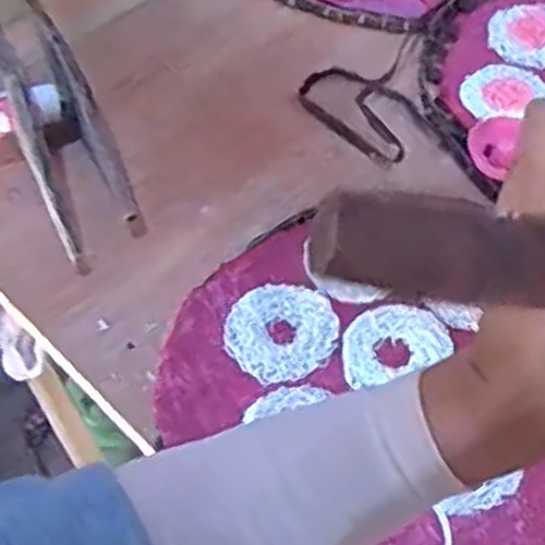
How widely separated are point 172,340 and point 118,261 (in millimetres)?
94

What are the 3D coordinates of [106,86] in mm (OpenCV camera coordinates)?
(-146, -164, 761)

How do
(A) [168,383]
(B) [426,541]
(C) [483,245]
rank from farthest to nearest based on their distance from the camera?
(A) [168,383] > (B) [426,541] > (C) [483,245]

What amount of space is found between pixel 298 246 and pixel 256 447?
28.6cm

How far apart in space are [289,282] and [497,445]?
0.337 meters

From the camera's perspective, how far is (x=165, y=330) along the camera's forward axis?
2.039ft

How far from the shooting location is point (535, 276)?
237 mm

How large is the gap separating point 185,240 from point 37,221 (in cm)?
11.3

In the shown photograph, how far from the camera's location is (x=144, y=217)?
26.88 inches

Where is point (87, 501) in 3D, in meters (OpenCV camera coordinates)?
(-0.078, 0.098, 0.378)

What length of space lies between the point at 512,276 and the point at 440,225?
0.028 m

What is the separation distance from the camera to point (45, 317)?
64.1cm

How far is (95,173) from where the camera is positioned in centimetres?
71.2

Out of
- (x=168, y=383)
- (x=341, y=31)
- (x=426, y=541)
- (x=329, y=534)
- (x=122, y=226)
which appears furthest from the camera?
(x=341, y=31)

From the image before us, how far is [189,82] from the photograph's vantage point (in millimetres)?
767

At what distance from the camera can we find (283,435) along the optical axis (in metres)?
0.373

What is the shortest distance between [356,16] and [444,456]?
0.585 m

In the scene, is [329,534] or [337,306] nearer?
[329,534]

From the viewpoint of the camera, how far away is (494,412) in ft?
1.014

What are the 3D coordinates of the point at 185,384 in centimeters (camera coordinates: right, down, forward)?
(-6.0, 7.8, 60.8)

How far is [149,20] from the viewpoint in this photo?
0.812 m

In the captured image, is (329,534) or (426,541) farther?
(426,541)

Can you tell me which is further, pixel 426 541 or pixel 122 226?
pixel 122 226
